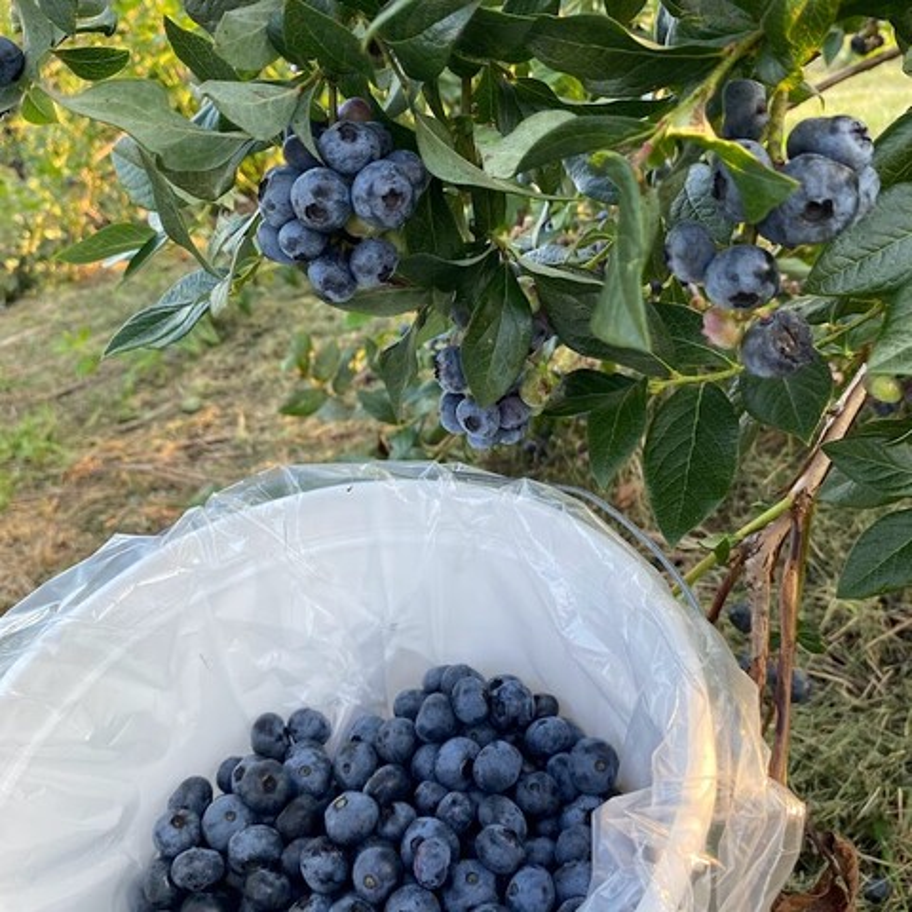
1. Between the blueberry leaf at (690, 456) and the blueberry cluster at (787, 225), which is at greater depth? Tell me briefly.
the blueberry leaf
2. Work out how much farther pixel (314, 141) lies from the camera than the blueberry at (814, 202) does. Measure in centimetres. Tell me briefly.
By about 5.1 cm.
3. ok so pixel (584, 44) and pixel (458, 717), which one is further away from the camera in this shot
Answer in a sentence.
That's pixel (458, 717).
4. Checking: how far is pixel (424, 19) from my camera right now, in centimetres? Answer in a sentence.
I'd estimate 31.2 cm.
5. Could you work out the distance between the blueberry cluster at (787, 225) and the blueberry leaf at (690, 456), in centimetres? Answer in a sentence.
The distance is about 12.6 cm.
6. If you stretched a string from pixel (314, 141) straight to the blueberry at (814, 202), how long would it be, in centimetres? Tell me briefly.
Close to 10.5 cm.
